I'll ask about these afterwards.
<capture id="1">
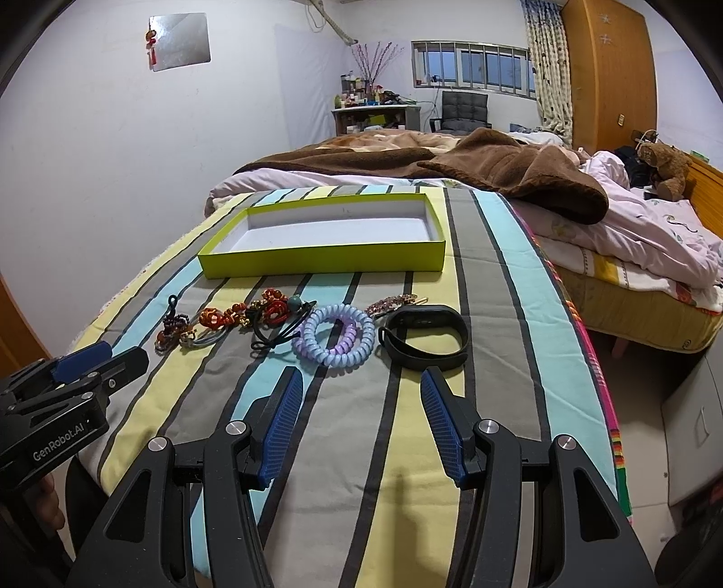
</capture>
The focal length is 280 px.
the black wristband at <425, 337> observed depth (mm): 208
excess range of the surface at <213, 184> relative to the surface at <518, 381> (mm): 1194
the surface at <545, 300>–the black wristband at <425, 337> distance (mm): 127
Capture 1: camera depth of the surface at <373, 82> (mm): 2140
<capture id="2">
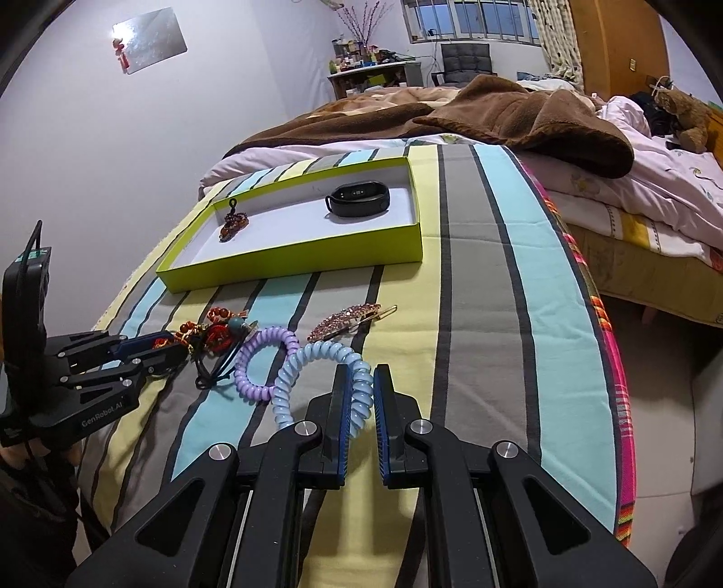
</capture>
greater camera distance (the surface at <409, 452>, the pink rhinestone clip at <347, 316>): pink rhinestone clip at <347, 316>
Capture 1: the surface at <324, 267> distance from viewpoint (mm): 282
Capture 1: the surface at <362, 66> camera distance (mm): 2058
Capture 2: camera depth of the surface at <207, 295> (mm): 247
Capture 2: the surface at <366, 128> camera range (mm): 682
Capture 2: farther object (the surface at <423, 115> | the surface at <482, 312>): surface at <423, 115>
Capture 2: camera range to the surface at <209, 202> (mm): 450
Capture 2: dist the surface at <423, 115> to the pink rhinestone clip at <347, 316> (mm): 758
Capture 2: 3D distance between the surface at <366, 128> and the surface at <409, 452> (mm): 817
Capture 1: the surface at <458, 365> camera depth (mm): 183
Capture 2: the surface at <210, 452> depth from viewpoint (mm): 61
